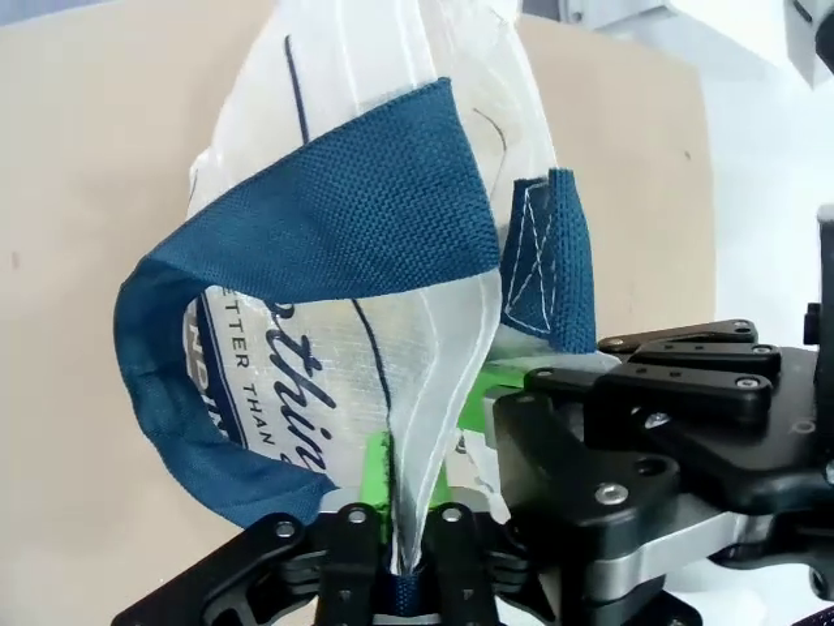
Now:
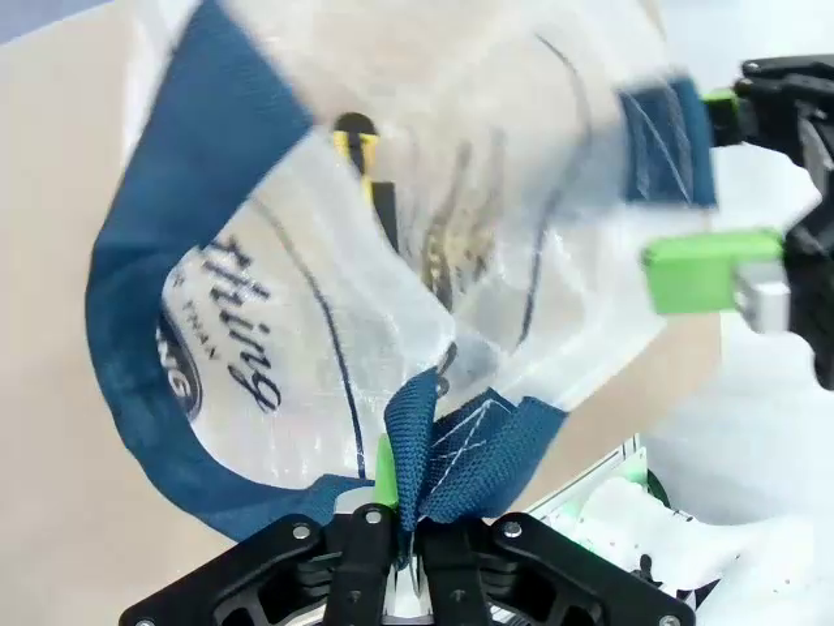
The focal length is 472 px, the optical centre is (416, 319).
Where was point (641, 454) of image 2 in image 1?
hidden
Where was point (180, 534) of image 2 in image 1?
[168, 546]
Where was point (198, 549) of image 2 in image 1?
[184, 562]
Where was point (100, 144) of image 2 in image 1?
[146, 144]
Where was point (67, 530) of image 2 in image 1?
[53, 526]
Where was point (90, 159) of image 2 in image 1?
[132, 159]
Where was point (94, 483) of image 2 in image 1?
[89, 486]
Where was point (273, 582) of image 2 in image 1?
on the gripper
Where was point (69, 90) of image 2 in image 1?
[120, 78]
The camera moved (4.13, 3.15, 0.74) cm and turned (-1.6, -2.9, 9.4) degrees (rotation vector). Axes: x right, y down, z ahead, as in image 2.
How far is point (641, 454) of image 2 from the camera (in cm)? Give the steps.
Match in image 1: hidden, so can't triangulate
Estimated depth: about 79.6 cm
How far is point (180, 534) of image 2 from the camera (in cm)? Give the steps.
Match in image 1: (168, 546)
Lens distortion: too large to triangulate
Estimated depth: about 34.4 cm
